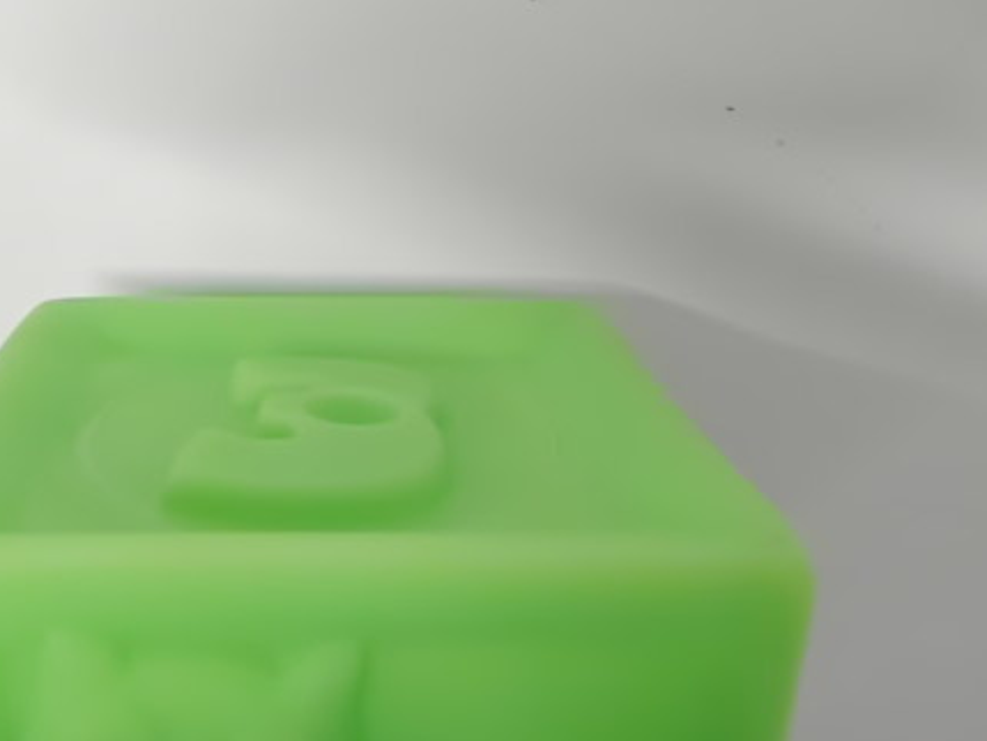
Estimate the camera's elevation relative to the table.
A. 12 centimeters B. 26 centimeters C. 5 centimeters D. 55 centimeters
A

